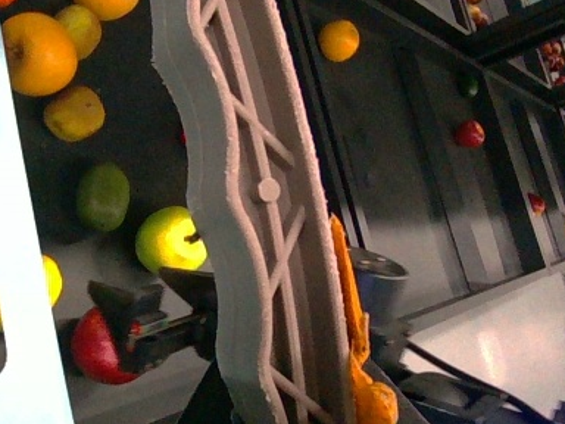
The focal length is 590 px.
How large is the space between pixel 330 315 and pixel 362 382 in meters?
0.01

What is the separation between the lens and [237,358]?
72 mm

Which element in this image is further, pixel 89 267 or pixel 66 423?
pixel 89 267

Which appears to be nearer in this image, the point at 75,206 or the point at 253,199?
the point at 253,199

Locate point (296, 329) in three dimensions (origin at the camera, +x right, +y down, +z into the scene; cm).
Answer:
(0.2, 1.5, 7.4)

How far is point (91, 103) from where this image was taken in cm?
61.1

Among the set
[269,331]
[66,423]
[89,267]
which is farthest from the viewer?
[89,267]

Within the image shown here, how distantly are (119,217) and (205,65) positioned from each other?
21.89 inches

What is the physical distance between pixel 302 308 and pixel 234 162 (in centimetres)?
2.1

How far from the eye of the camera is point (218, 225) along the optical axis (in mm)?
72

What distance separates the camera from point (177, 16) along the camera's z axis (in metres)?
0.07

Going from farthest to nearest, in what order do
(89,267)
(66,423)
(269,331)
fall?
1. (89,267)
2. (66,423)
3. (269,331)

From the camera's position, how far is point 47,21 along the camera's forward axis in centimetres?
56.8

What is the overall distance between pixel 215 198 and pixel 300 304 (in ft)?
0.06

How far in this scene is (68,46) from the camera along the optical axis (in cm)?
57.8

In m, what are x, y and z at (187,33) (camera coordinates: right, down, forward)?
(-0.012, -0.022, 0.072)

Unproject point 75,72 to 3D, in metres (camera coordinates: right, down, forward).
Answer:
(-0.233, -0.157, 0.646)

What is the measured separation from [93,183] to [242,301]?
0.55 metres

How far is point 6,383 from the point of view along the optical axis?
24.8cm

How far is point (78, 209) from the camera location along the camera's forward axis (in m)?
0.59

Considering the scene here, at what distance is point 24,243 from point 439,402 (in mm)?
233

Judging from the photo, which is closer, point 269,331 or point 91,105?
point 269,331

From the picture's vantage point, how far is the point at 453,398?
329 mm
